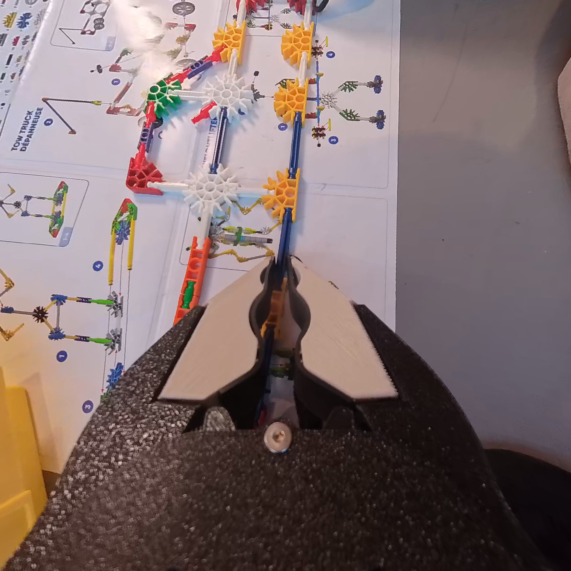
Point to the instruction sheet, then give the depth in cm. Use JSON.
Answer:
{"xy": [92, 216], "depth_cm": 16.5}

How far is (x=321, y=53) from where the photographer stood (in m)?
0.186

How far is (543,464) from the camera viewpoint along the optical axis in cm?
12.1

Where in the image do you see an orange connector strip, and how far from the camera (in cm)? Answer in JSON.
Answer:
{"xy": [191, 278], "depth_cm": 15.2}

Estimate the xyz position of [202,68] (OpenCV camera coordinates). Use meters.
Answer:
(-0.064, -0.166, 0.184)

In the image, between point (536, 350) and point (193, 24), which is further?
point (193, 24)

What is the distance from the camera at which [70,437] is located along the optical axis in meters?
0.137

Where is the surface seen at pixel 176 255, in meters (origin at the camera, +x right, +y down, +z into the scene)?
(-0.072, -0.020, 0.158)

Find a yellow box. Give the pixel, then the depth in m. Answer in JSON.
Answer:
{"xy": [15, 448], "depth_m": 0.113}

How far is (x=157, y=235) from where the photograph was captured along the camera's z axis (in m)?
0.161

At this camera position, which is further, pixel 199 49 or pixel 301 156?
pixel 199 49

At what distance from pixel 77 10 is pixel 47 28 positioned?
0.096 ft

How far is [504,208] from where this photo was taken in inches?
6.12

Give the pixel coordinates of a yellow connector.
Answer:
[273, 309]

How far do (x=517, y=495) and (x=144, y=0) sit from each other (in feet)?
1.379

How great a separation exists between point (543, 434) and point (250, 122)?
0.263 metres

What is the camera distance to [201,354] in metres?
0.076

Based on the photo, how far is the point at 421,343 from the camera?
5.56 inches

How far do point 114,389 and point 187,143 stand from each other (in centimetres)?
17.2

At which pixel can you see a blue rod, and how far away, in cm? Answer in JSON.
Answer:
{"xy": [285, 235], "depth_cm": 15.3}

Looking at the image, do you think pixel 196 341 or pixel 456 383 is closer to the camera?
pixel 196 341

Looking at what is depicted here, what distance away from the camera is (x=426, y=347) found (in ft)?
0.462
